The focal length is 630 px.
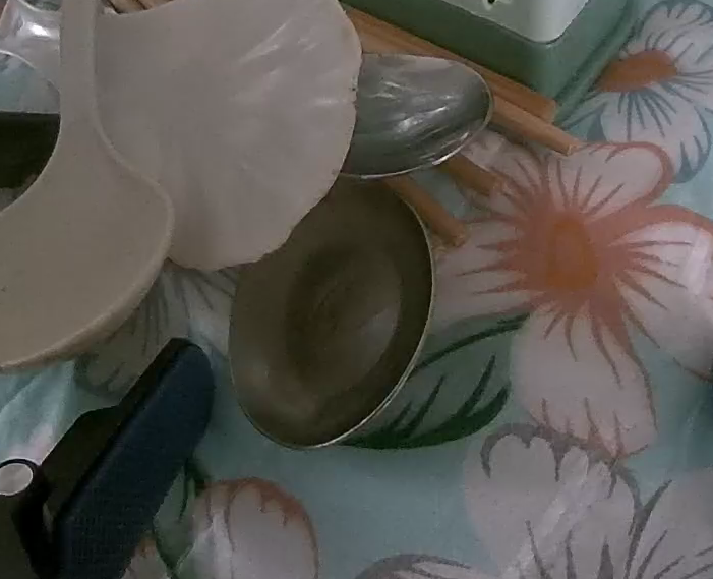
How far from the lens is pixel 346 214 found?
12.1 centimetres

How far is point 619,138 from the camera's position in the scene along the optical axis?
12.4 centimetres

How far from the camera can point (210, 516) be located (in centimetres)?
10.3

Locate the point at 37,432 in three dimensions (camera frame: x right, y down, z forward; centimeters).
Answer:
(-6.5, 3.1, 11.3)

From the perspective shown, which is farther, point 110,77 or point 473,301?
point 110,77

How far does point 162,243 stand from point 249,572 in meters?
0.061

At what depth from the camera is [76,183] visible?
5.01 inches

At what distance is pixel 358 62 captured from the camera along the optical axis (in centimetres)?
11.4

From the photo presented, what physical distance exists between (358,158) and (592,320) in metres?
0.052

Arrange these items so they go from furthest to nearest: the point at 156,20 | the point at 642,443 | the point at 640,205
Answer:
the point at 156,20
the point at 640,205
the point at 642,443

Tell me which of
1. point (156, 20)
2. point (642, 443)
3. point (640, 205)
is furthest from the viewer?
point (156, 20)

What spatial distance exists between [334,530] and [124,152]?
0.092 meters

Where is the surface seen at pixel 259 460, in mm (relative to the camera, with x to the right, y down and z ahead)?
(-17, 30, 106)

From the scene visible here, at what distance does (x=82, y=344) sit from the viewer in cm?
10.4

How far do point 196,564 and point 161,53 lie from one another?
0.110 m

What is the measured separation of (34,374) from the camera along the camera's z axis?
0.119m

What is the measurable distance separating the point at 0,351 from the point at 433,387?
3.09 inches

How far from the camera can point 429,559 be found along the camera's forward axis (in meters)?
0.093

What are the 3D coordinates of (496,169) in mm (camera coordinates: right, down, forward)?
(29, -25, 126)

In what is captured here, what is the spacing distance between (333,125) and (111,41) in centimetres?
7.0

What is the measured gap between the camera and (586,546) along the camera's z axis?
0.089 metres

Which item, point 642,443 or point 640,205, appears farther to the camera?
point 640,205
